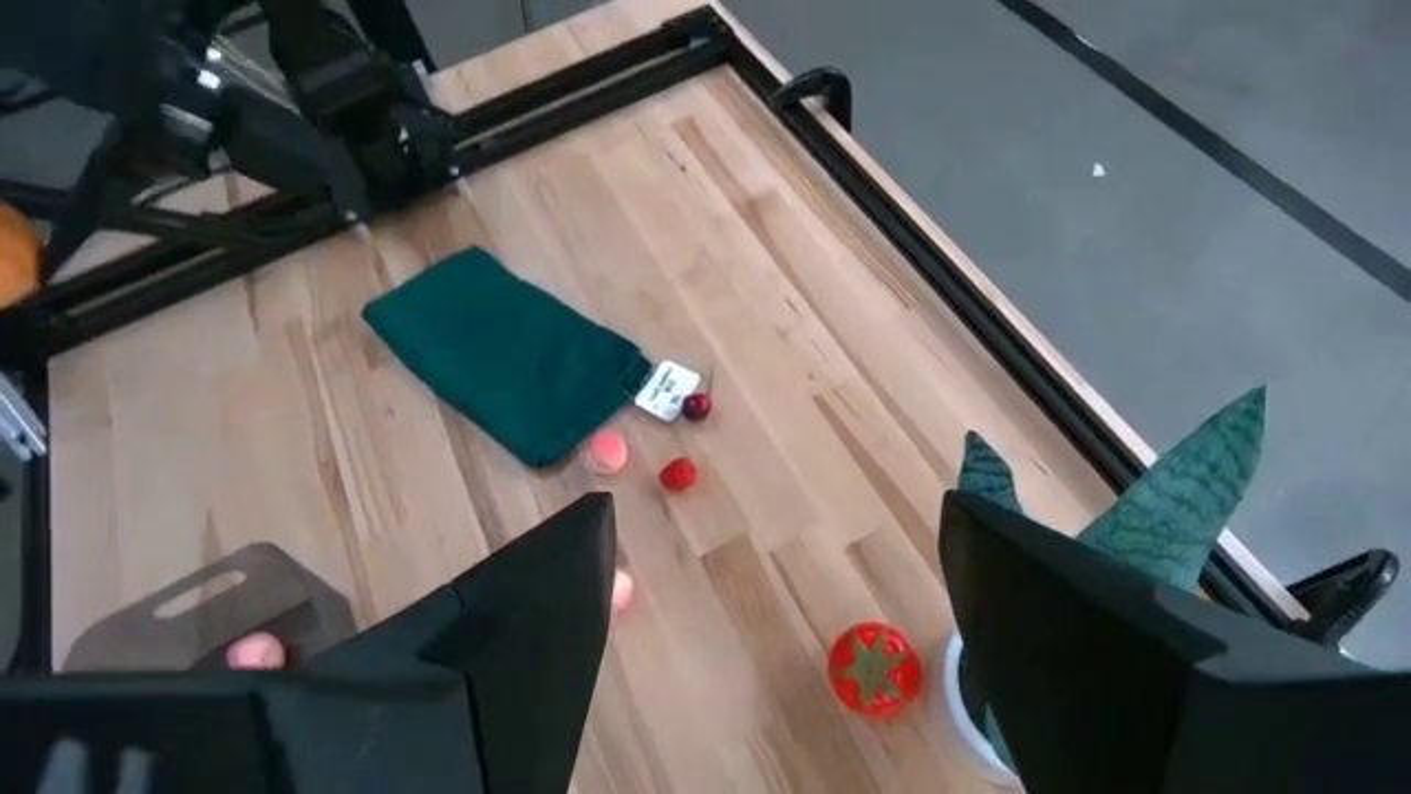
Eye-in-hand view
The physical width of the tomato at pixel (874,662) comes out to 5.2 cm.
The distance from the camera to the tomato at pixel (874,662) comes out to 41.5 cm.
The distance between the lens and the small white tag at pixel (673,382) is 57.3 cm.
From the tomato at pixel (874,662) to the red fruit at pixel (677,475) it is 18.8 cm.
